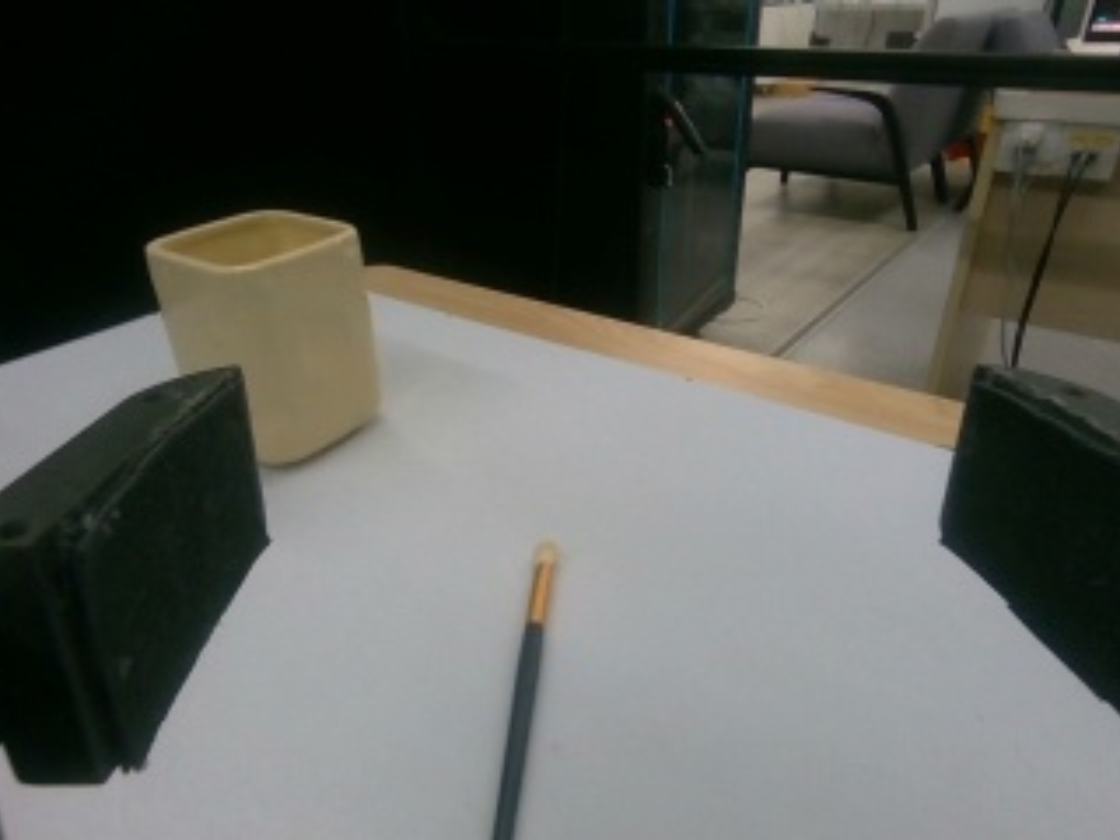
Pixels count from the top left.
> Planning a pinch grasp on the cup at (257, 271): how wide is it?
10.0 centimeters
